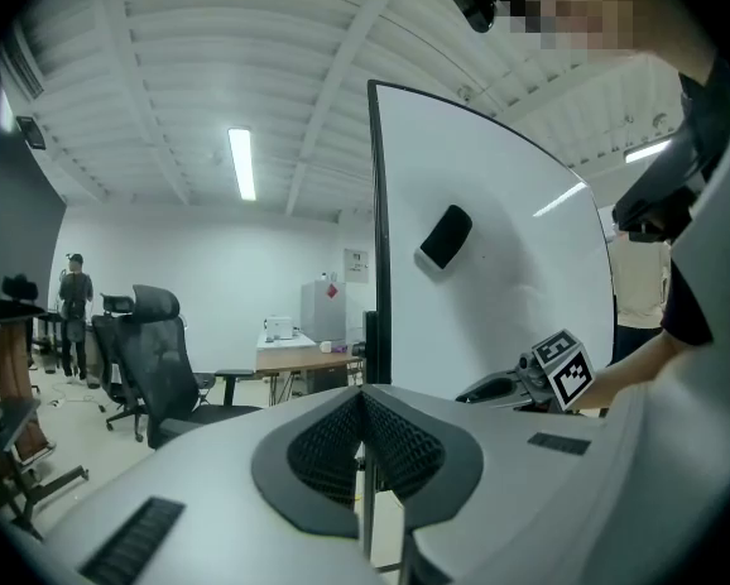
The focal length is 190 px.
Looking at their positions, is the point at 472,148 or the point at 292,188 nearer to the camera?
the point at 472,148

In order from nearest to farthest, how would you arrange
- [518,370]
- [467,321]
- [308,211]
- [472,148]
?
[518,370] → [467,321] → [472,148] → [308,211]

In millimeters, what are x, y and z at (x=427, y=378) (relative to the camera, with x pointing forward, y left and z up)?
(288, -102, -140)

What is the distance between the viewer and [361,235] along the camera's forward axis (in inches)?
134.83

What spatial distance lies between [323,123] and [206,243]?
2.38 meters

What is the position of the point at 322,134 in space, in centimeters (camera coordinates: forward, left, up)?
(161.7, 43.4, 165.9)

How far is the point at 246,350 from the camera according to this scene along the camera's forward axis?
8.340 feet

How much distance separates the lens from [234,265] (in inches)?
99.15

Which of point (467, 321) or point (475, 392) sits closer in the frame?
point (475, 392)

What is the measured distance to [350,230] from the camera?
10.970ft

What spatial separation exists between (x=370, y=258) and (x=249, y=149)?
2.54 m

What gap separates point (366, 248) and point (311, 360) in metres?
2.49

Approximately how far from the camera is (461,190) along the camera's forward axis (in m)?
0.34

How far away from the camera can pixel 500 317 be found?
0.33m

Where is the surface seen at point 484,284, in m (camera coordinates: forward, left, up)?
(0.327, -0.225, 0.013)

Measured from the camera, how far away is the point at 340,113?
136.7 centimetres

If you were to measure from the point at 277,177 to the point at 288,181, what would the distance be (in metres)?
0.17

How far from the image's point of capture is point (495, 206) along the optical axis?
0.36m

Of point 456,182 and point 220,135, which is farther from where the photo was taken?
point 220,135

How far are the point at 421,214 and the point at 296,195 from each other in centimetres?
271.4

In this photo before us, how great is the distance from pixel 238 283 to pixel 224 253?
52.2 centimetres

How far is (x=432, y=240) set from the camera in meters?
0.28

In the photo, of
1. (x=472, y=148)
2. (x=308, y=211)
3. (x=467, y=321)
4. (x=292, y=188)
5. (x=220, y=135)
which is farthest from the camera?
(x=308, y=211)
